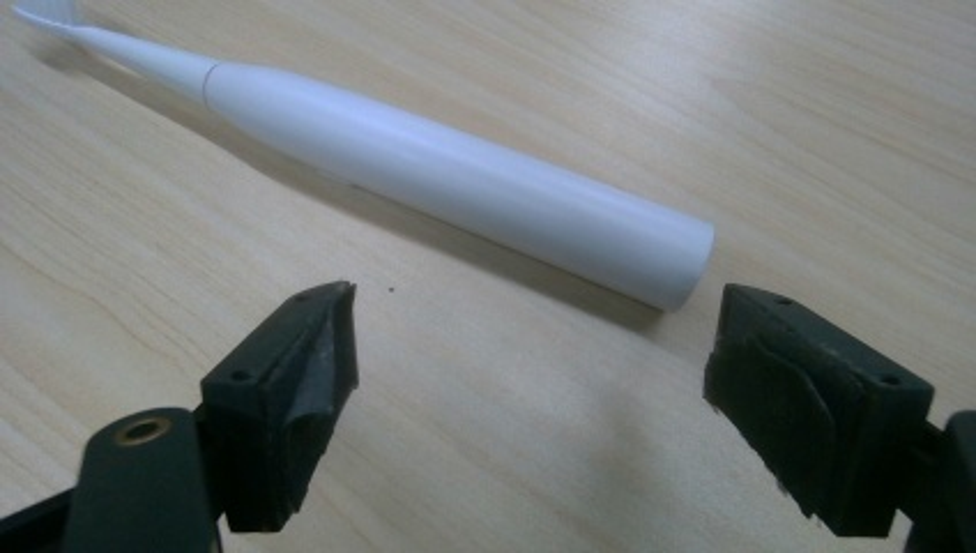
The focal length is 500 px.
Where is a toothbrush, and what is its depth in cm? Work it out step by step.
Position in the image: (447, 176)
Opposite edges: (344, 180), (373, 100)
Span in pixels = √((373 - 344)² + (180 - 100)²) = 85 px
True span ≈ 2.5 cm
Depth = focal length × true span / span in pixels = 500 × 2.5 / 85 = 14.7 cm
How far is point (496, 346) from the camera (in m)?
0.139
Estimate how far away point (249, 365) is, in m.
0.067
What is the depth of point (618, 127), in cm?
17.9
